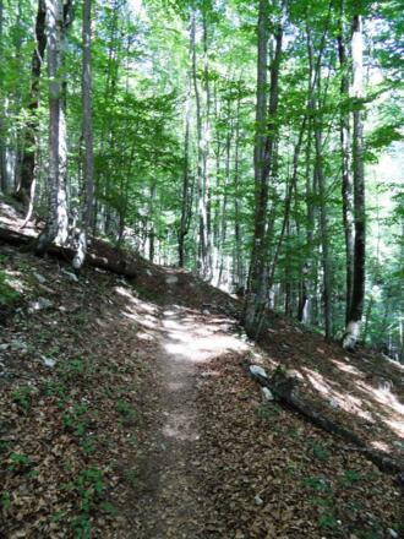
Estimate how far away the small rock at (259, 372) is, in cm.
495.4
